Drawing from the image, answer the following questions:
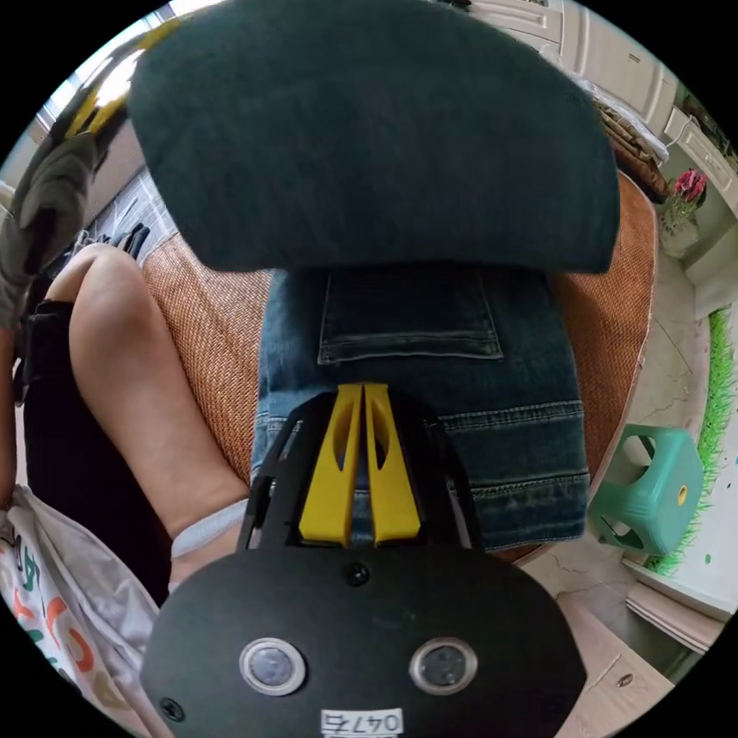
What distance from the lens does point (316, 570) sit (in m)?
0.041

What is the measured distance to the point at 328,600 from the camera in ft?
0.116

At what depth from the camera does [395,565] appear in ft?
0.138

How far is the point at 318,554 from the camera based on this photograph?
0.045 meters

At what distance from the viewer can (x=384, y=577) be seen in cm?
4.0

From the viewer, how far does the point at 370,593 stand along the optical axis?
1.45 inches

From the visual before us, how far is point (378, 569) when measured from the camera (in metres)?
0.042

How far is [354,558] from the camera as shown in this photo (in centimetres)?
4.4
